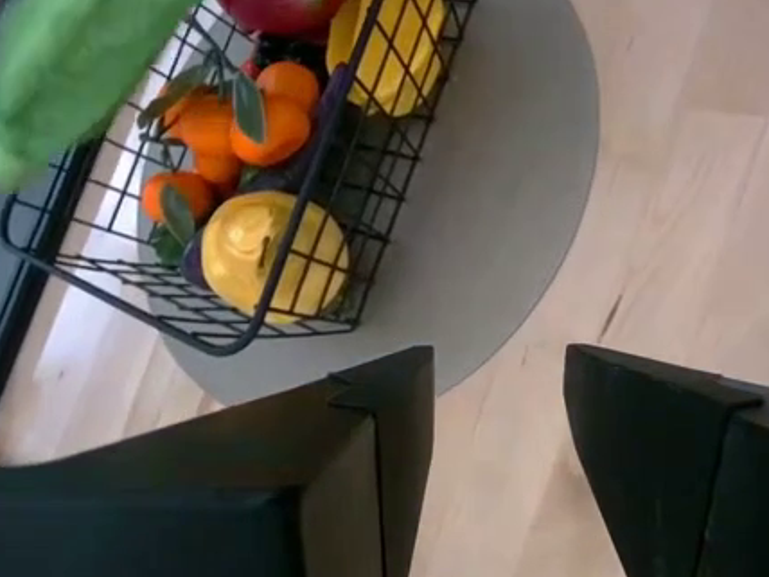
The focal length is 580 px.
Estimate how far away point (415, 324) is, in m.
0.369
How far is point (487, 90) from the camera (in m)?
0.390
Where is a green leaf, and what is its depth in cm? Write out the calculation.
Pixel: (247, 94)
Endpoints: (245, 75), (250, 138)
Apparent size = sqrt((250 - 245)**2 + (138 - 75)**2) = 63 px
Real size ~ 3.3 cm
Depth = focal length * real size / apparent size = 580 * 3.3 / 63 = 30.4 cm
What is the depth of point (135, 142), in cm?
51.7
